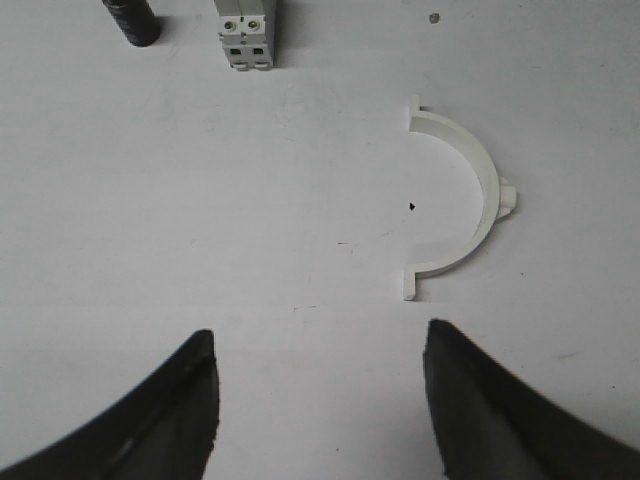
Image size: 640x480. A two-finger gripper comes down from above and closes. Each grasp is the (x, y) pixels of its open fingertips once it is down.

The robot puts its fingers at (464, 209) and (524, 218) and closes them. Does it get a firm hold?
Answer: Yes

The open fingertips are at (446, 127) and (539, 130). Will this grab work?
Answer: No

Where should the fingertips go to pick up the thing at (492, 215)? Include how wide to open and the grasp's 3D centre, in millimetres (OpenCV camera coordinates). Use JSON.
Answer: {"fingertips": [[465, 199], [527, 203]], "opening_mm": 42, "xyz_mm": [127, -19, 349]}

